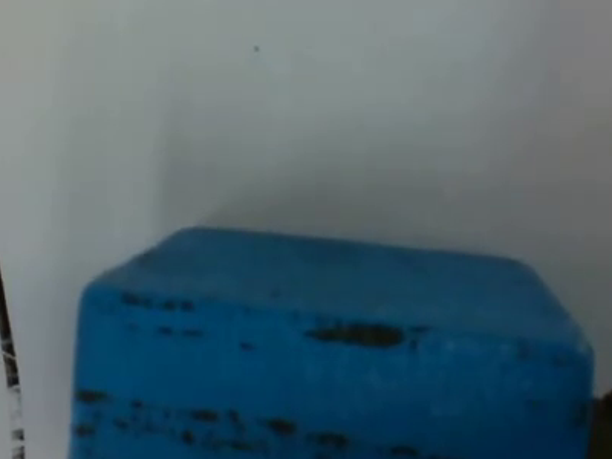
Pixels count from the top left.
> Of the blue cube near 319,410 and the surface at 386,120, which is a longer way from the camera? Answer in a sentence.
In terms of distance to the camera, between the blue cube near 319,410 and the surface at 386,120 the larger belongs to the surface at 386,120.
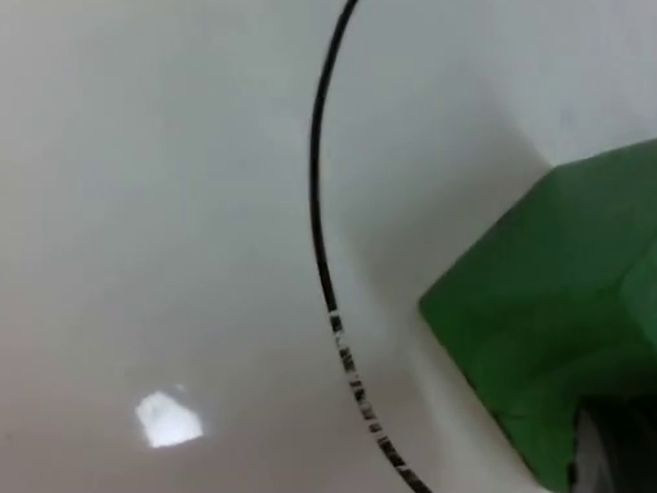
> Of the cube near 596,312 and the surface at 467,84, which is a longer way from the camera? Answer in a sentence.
In terms of distance to the camera, between the cube near 596,312 and the surface at 467,84 the larger belongs to the surface at 467,84.
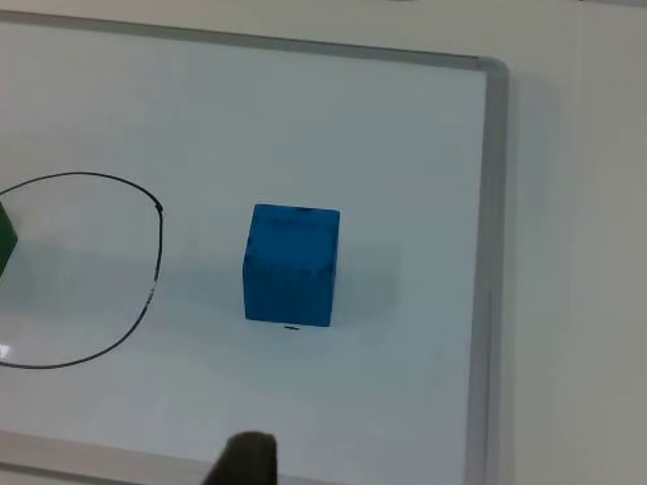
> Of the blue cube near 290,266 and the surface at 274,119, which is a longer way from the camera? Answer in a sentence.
In terms of distance to the camera, between the blue cube near 290,266 and the surface at 274,119 the larger belongs to the surface at 274,119.
